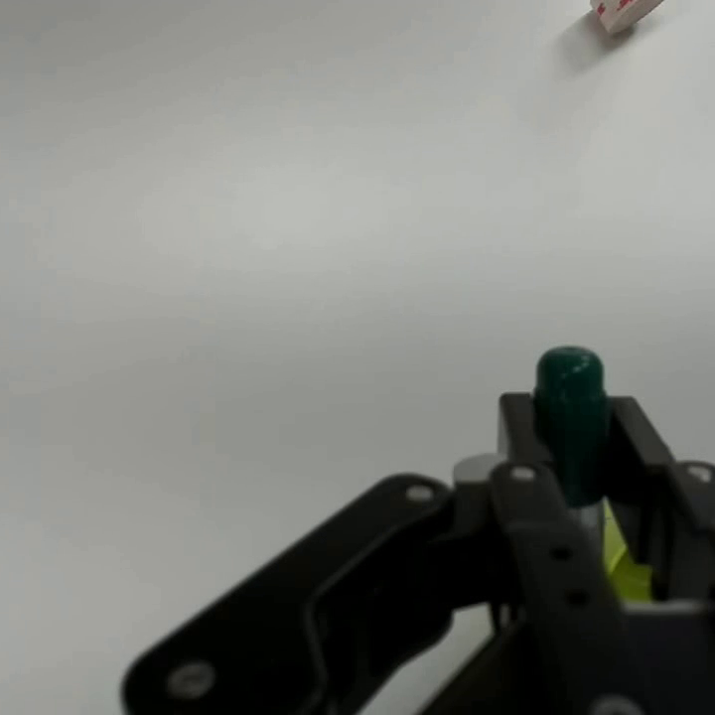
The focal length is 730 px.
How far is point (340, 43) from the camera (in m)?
0.356
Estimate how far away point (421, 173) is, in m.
0.358
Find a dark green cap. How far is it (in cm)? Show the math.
Pixel: (572, 408)
Edges: (565, 346), (581, 505)
Size in the image = sqrt((581 - 565)^2 + (505 - 346)^2) = 160 px
True size ≈ 3.5 cm
Depth = focal length * true size / size in the image = 730 * 3.5 / 160 = 16.0 cm
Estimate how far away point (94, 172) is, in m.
0.321
